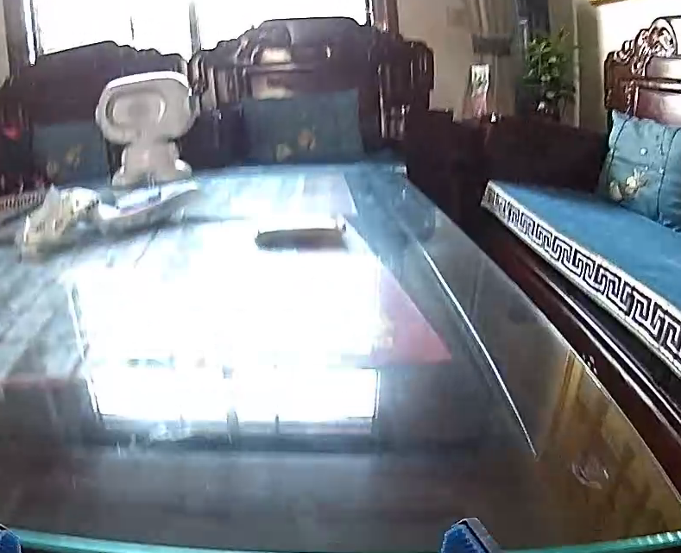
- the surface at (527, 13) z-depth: 207.7 centimeters
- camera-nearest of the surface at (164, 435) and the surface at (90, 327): the surface at (164, 435)
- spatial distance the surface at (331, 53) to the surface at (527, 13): 93.3 centimeters
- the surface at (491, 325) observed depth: 46.9 centimeters
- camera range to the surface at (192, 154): 196.0 centimeters
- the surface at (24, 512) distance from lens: 22.7 centimeters
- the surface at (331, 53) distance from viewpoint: 232.8 centimeters
